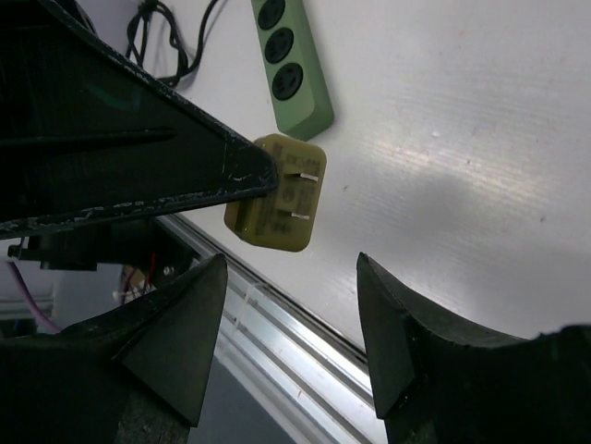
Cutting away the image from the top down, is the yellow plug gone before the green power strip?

no

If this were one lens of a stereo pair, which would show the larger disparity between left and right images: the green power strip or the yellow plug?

the yellow plug

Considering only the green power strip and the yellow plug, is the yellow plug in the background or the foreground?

the foreground

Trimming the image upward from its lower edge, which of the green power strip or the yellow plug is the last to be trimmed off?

the green power strip

